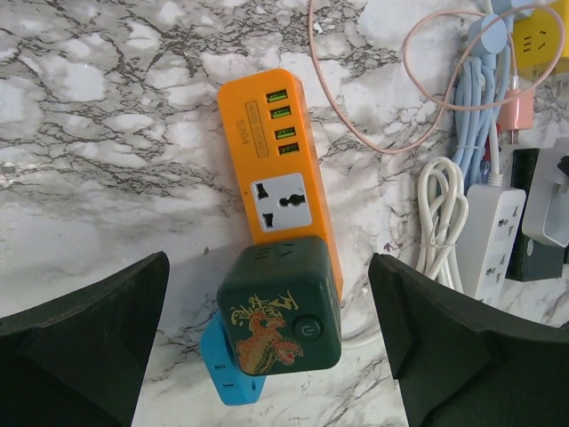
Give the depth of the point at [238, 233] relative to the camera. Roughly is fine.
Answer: 25 centimetres.
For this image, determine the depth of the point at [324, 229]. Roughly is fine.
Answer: About 22 centimetres from the camera.
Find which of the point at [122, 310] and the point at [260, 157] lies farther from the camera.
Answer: the point at [260, 157]
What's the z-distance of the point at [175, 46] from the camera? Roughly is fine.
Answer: It's 22 centimetres away.
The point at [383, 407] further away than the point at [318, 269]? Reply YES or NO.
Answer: YES.
